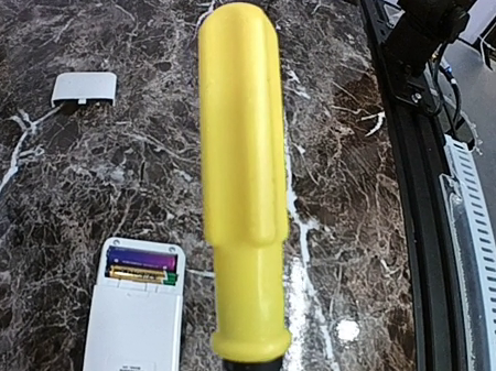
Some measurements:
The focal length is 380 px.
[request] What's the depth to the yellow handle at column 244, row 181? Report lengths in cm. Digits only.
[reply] 7.5
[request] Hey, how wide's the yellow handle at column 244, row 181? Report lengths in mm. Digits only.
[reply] 17
